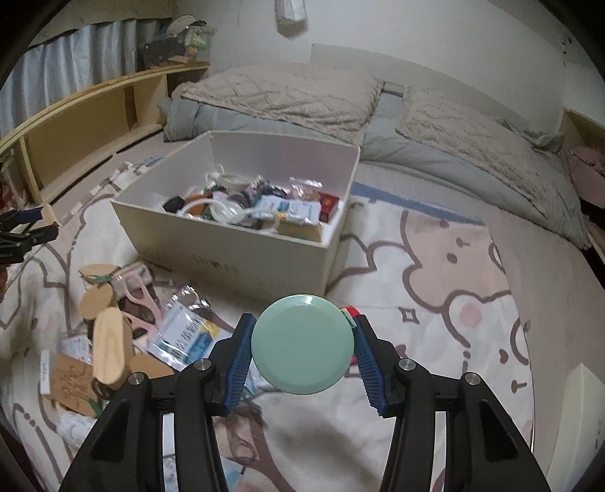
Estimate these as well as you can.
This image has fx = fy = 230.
Distance from camera: which is greater, pixel (x=382, y=354) or pixel (x=344, y=435)? pixel (x=344, y=435)
the camera and pixel (x=212, y=209) less than 150 millimetres apart? No
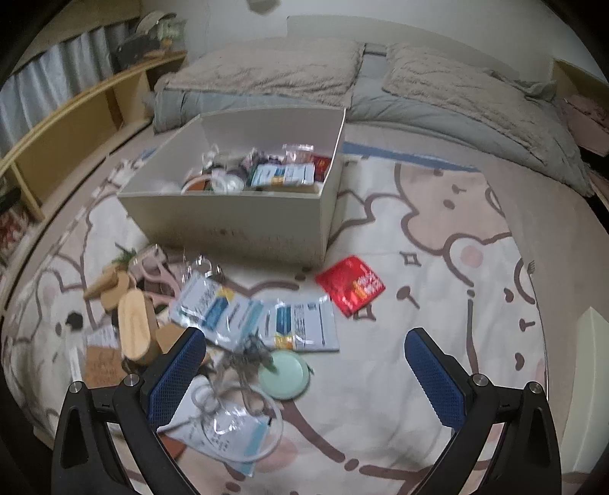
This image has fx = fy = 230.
Distance from camera: which is greater, pixel (x=249, y=328) or pixel (x=294, y=121)? pixel (x=294, y=121)
the camera and pixel (x=214, y=223) less than 600 millimetres apart? Yes
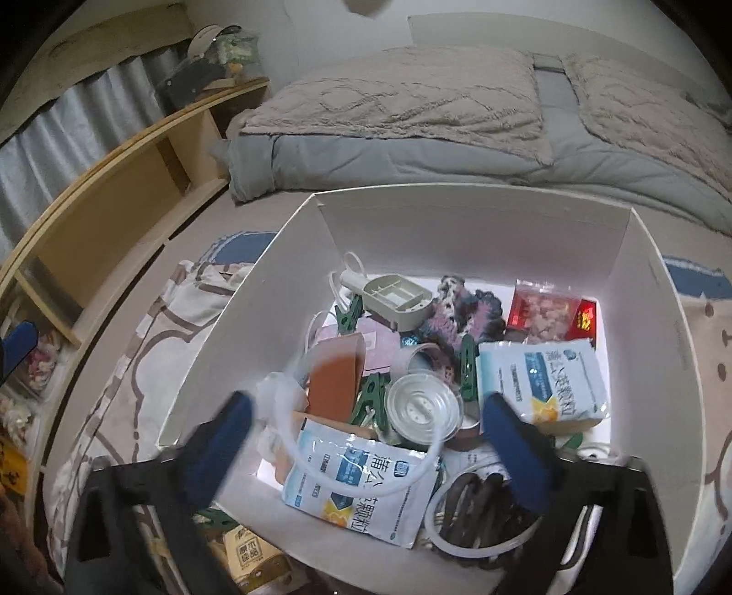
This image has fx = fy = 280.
Distance from camera: which is greater, pixel (x=427, y=119) or pixel (x=332, y=248)? pixel (x=427, y=119)
the camera and pixel (x=261, y=118) less than 300 millimetres apart? No
